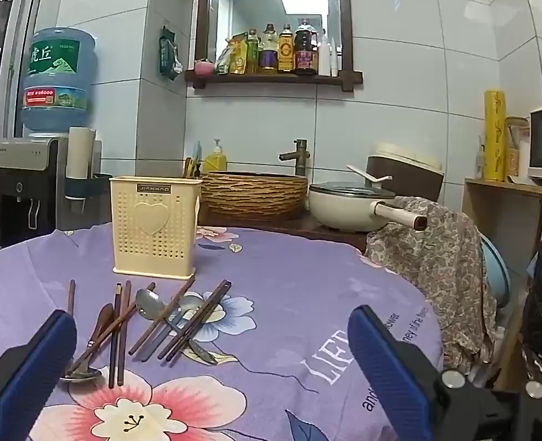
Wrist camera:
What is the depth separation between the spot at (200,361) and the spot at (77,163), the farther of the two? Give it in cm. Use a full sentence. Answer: Relative to the camera, the spot at (77,163) is deeper than the spot at (200,361) by 63.1 centimetres.
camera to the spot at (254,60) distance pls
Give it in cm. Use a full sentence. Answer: Looking through the camera, the spot at (254,60) is about 132.7 centimetres away.
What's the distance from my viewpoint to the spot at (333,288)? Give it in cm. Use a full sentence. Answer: In this image, the depth of the spot at (333,288) is roughly 50.9 centimetres.
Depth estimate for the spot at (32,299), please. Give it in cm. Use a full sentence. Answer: From where the picture was taken, the spot at (32,299) is about 35.6 centimetres away.
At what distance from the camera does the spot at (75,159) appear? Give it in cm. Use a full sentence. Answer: The distance between the lens and the spot at (75,159) is 92.5 centimetres.
